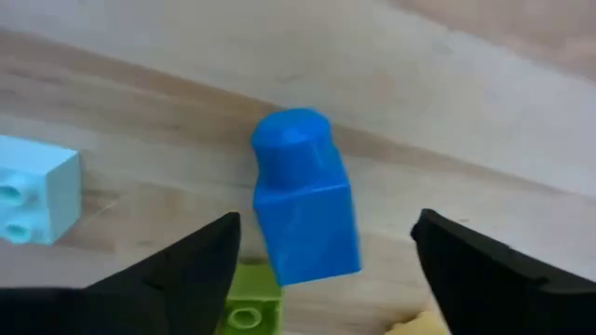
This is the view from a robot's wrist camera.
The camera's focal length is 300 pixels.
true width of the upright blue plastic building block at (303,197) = 0.03 m
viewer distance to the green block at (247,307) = 0.13 m
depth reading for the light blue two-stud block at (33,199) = 0.10 m
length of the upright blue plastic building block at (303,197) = 0.06 m
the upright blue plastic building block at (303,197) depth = 0.09 m
